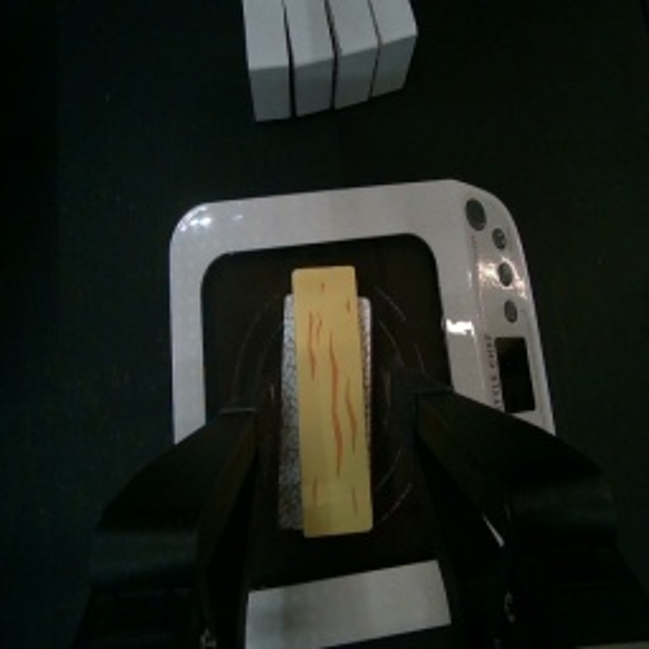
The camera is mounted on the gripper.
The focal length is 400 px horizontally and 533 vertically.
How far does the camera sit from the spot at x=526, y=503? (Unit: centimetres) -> 7.2 centimetres.
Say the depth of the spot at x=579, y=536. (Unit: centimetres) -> 7.2 centimetres.
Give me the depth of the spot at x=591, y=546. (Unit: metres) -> 0.072 metres.
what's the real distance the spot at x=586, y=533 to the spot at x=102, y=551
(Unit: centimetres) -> 8.7 centimetres.
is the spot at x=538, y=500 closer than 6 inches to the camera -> Yes.
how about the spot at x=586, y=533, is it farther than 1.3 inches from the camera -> Yes.
